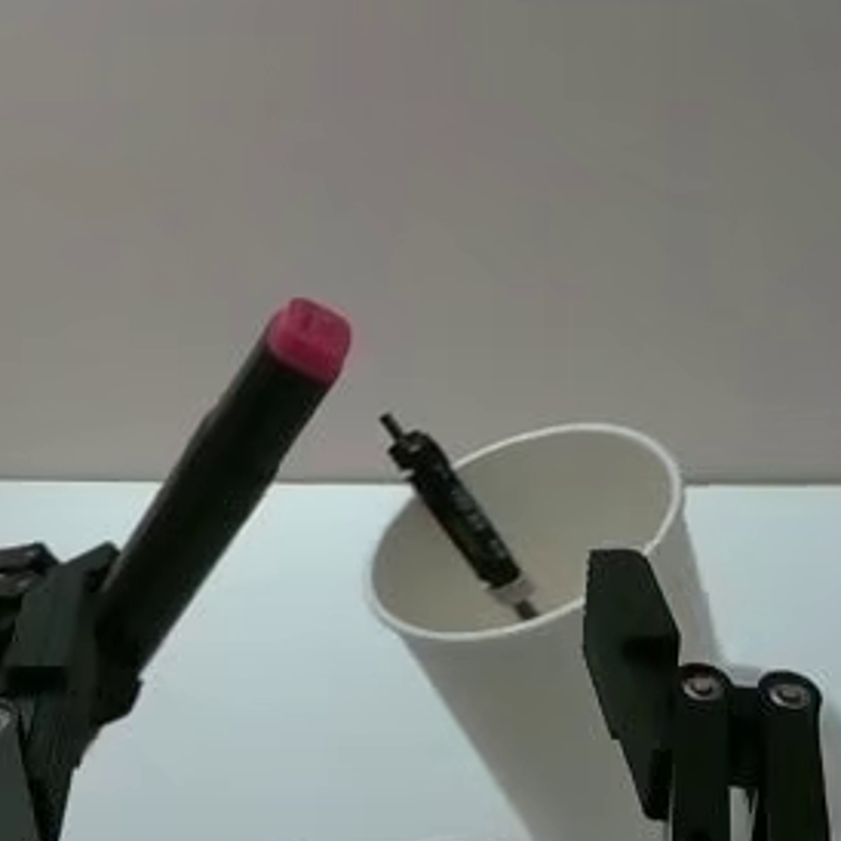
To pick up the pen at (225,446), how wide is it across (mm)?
15
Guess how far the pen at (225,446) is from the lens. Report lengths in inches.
7.6
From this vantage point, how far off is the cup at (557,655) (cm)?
28.0
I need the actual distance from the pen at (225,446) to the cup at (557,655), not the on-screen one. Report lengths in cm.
12.8
